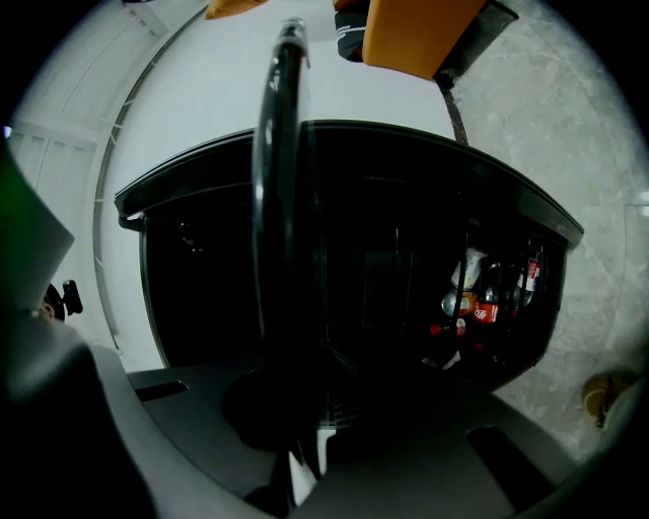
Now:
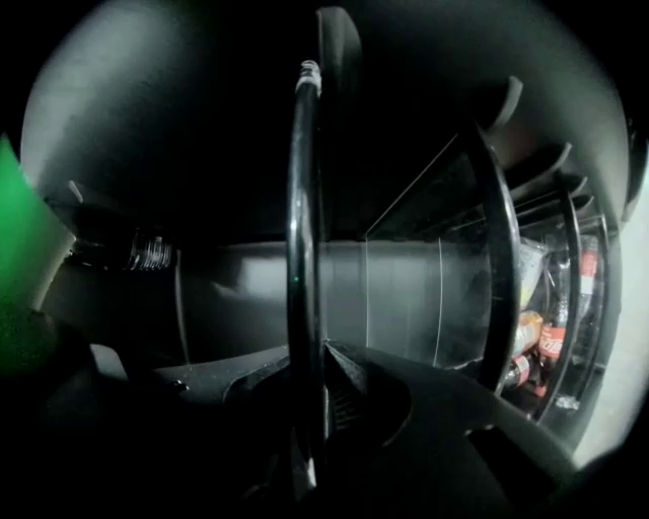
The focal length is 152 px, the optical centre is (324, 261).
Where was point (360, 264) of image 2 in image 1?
[362, 253]
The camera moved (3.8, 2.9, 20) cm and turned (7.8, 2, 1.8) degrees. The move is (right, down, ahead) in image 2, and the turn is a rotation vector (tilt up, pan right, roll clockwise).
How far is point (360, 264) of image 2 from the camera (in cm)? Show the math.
Match in image 1: (362, 253)
Lens distortion: small
Corrected for the turn = (362, 253) rotated by (-7.8, -2, -1.8) degrees = (357, 273)
Parallax in y = 273 − 264 = 9 px, too small to triangulate
Depth by eye ≈ 25.8 cm
